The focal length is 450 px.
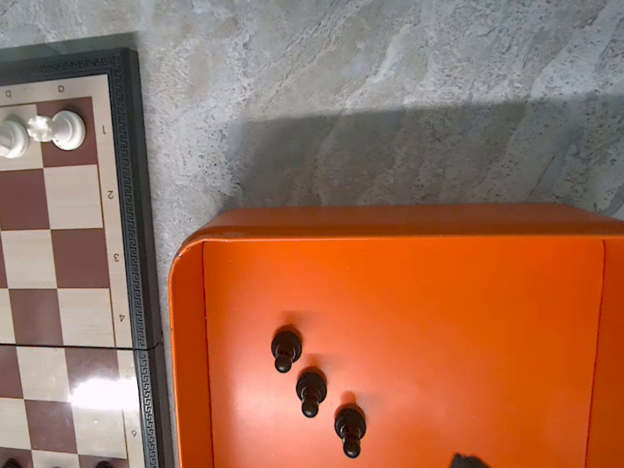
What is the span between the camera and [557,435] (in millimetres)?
242

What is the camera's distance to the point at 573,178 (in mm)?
223

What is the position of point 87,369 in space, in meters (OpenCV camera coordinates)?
(-0.125, 0.071, 0.232)

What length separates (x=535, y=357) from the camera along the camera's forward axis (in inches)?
9.26

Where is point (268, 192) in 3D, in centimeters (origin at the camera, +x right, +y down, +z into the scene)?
(-2.3, -2.0, 22.7)

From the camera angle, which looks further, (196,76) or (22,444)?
(22,444)

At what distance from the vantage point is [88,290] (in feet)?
0.73

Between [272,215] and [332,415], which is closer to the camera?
[272,215]

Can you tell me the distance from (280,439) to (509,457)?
0.11m

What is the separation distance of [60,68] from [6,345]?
0.15 metres

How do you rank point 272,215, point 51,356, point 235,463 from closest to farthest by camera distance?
point 272,215, point 51,356, point 235,463

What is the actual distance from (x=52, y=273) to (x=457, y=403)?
217 mm

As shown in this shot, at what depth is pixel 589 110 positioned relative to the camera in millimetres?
219

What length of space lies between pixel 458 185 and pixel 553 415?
0.366 feet

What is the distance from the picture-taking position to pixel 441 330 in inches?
9.22

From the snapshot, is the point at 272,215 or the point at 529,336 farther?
the point at 529,336

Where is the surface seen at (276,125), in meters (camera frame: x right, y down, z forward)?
(-0.019, -0.050, 0.222)

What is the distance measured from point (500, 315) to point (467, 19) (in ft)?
0.41

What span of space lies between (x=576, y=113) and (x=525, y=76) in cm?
2.6

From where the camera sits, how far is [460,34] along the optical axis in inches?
8.41

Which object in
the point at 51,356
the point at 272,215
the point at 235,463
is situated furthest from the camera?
the point at 235,463

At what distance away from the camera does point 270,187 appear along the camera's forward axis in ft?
0.74

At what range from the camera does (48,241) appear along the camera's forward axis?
220 mm
